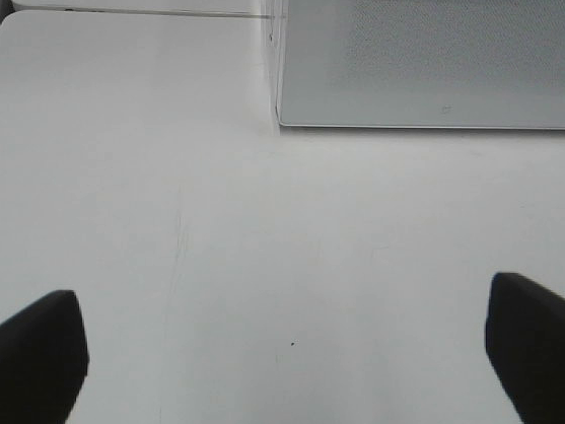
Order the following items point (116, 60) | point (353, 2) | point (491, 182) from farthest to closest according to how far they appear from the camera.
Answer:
point (116, 60)
point (491, 182)
point (353, 2)

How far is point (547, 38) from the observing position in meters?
0.428

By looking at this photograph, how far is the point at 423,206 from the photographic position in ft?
1.509

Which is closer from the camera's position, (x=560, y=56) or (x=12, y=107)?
(x=560, y=56)

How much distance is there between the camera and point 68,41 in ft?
2.051

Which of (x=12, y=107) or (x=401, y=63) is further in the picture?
(x=12, y=107)

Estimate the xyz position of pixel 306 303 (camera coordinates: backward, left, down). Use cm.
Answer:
(-39.8, -1.9, 7.2)

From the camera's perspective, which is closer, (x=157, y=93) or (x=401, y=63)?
(x=401, y=63)

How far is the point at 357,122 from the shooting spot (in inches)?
19.72

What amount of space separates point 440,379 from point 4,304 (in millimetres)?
331

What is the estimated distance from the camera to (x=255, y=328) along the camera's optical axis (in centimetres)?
38.4

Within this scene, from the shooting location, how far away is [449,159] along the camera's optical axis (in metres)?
0.497

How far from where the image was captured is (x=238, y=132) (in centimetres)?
52.2

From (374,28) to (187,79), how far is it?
24.6 centimetres

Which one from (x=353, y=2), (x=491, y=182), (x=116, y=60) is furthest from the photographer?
(x=116, y=60)

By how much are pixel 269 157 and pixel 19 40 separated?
14.73 inches

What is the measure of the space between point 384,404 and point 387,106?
0.273 metres

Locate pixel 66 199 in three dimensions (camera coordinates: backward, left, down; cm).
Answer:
(-46.3, 19.7, -1.2)

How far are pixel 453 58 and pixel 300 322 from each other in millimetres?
267

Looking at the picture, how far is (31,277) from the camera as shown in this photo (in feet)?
1.347

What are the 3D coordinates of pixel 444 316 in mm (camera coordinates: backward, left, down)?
(-391, -126, 81)

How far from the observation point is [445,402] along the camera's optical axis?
0.351 m

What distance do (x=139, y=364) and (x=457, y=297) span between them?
9.76 inches
